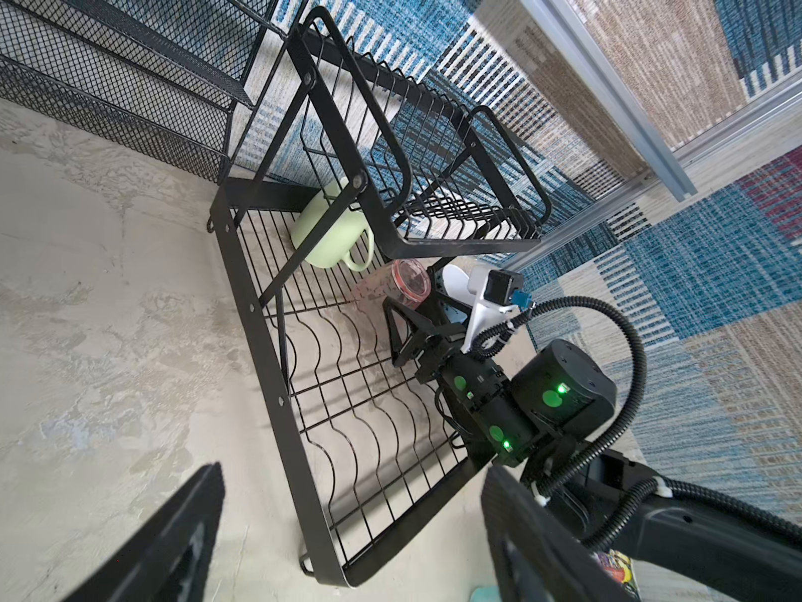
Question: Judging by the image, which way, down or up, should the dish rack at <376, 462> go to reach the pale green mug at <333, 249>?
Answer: up

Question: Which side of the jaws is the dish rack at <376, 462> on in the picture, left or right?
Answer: right

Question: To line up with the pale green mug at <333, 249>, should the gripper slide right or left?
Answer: left

